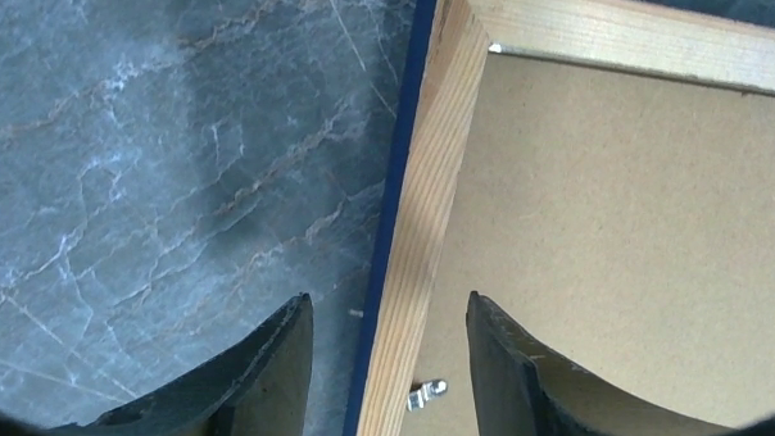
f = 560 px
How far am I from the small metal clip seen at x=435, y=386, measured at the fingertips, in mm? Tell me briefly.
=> The small metal clip seen at x=435, y=386 is located 61 mm from the end effector's fingertips.
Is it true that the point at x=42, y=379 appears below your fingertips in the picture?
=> Yes.
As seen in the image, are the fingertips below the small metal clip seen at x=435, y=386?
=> No.
